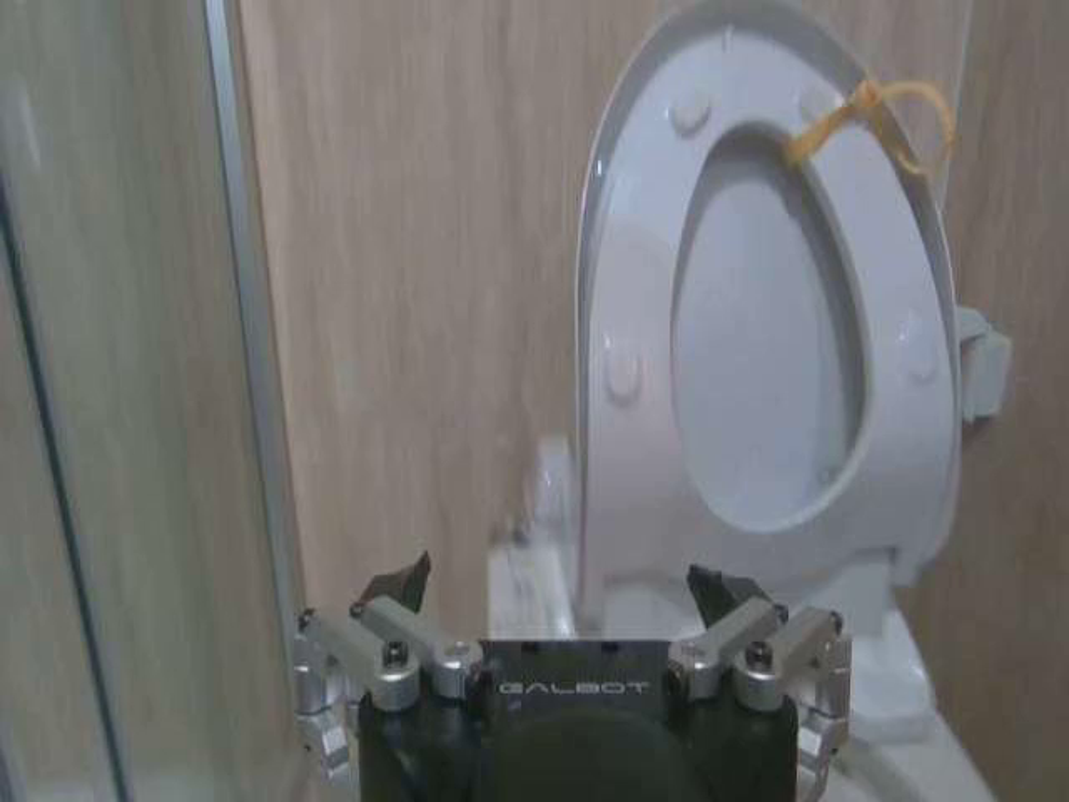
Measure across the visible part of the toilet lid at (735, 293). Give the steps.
Actual size ≈ 36.9 cm
Endpoints: (577, 297), (951, 288)
Size in the image = √((951 − 577)² + (297 − 288)²) = 374 px
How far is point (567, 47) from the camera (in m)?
0.766
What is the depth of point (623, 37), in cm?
77.1
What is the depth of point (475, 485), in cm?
86.7
